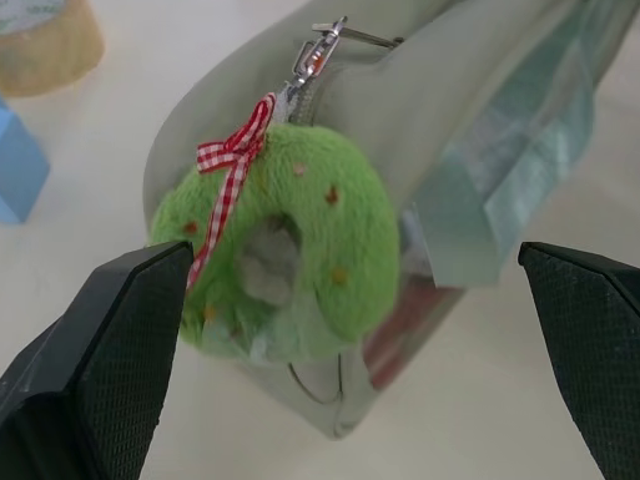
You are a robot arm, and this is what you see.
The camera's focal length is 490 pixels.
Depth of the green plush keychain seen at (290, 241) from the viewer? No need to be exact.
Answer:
About 13 cm.
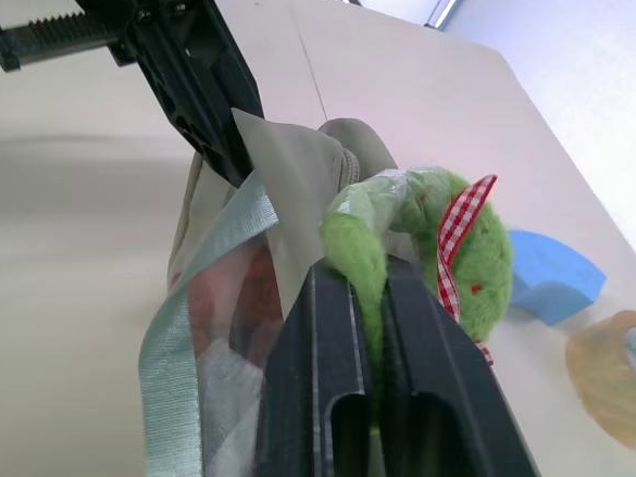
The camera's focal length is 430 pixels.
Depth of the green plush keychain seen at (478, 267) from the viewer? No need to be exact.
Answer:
About 11 cm.
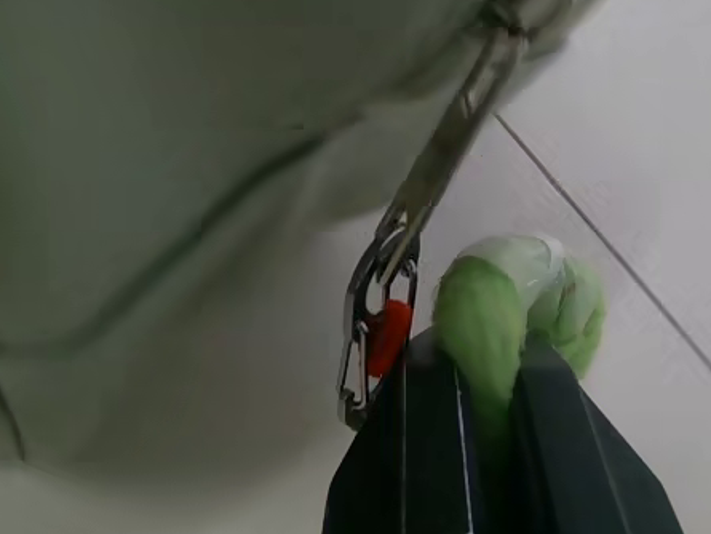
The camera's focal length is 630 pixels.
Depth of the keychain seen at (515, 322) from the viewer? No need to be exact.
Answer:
About 8 cm.
